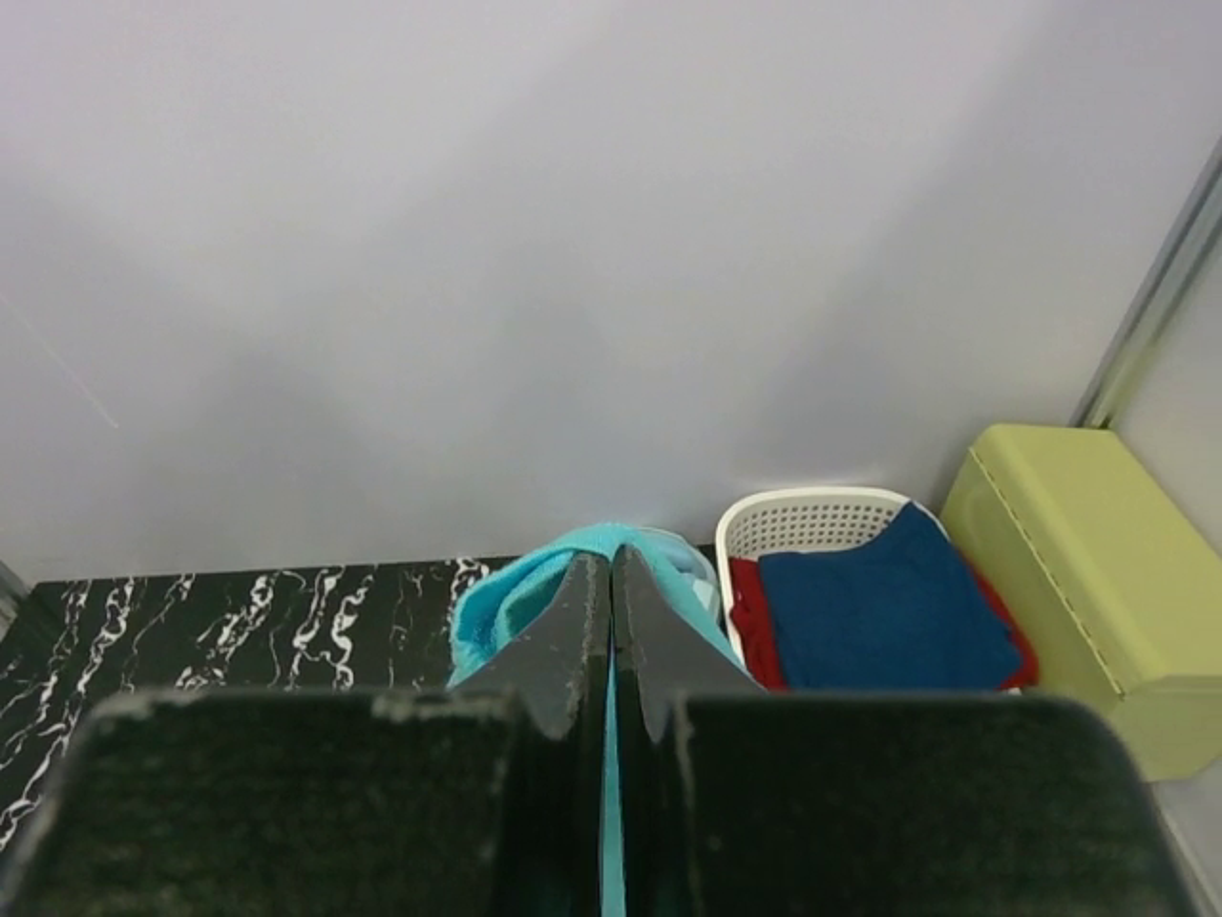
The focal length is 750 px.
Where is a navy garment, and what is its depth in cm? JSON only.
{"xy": [888, 612], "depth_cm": 71.0}
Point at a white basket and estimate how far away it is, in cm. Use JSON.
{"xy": [804, 516], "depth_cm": 83.7}
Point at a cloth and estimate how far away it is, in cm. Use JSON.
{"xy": [749, 606], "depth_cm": 72.9}
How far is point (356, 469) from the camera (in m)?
0.765
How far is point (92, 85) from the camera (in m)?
0.499
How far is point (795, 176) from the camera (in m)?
0.574
